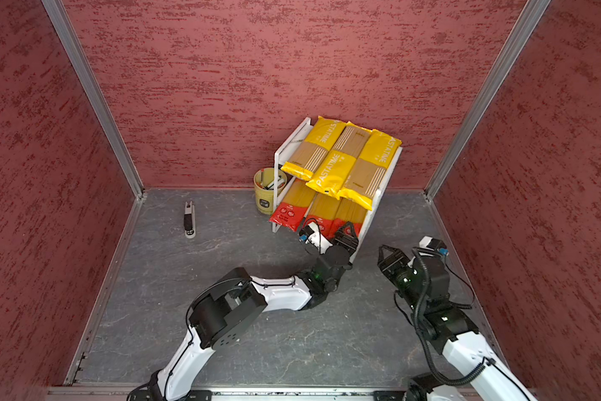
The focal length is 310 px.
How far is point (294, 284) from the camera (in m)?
0.662
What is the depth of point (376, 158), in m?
0.815
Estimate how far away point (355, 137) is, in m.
0.876
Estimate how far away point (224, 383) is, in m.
0.792
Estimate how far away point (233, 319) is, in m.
0.527
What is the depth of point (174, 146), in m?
1.103
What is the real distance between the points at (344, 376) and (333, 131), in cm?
67.4
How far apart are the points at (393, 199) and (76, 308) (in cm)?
115.5
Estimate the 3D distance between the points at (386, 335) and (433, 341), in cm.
31.2
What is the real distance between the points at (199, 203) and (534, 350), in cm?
111.1
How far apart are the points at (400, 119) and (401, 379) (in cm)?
78.6
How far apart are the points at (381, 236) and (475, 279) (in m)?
0.326
